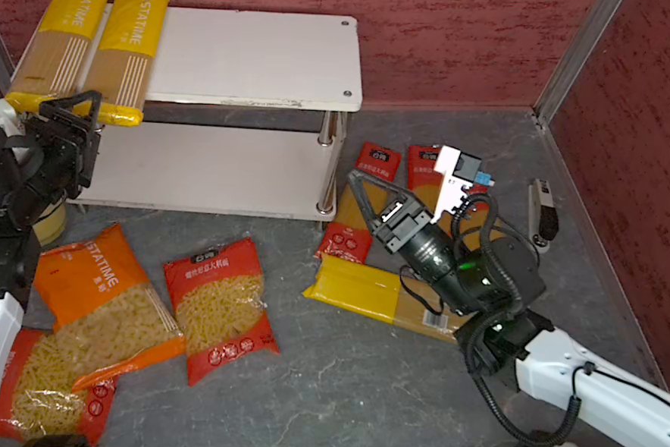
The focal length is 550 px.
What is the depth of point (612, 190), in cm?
104.9
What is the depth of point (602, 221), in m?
1.08
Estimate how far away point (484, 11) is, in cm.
106.5
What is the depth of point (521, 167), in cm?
114.3
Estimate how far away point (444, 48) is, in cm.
114.6
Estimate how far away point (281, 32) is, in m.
0.86
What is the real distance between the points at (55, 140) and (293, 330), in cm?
51.5
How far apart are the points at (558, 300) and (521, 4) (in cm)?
55.5
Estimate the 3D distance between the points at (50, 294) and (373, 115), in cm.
75.1
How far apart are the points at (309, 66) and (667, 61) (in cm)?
61.1
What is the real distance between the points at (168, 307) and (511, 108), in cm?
88.3
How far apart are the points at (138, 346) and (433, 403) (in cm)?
46.3
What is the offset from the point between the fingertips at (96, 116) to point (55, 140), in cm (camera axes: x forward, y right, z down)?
-10.0, -1.6, 3.5
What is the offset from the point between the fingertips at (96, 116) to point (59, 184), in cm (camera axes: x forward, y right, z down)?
-9.4, -1.4, 8.4
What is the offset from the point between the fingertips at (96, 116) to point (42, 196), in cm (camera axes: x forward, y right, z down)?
-11.8, -2.4, 9.5
